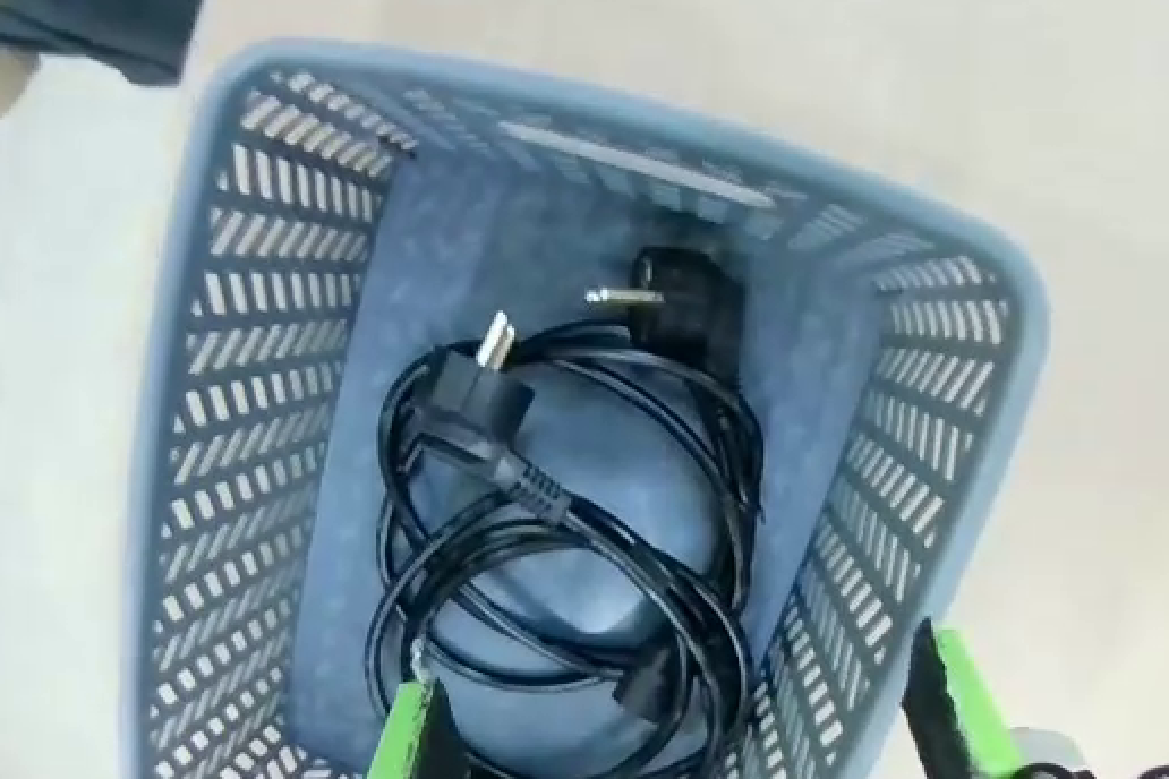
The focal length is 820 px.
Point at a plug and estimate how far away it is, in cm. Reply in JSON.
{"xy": [685, 304], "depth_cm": 26.6}
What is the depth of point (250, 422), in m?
0.271
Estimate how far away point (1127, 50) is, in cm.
24.6
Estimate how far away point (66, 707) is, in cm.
162.8
